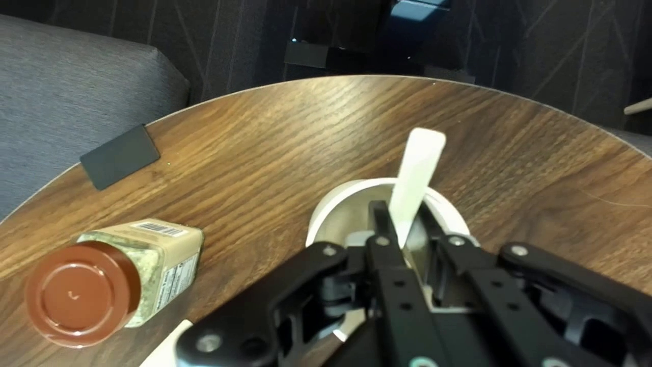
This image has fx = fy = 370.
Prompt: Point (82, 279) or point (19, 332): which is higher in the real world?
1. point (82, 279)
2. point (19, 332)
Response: 1

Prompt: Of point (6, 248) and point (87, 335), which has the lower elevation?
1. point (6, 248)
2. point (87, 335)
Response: 1

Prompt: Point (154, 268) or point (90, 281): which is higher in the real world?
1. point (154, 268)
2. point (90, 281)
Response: 2

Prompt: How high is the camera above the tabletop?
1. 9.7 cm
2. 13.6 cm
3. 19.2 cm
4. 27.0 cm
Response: 4

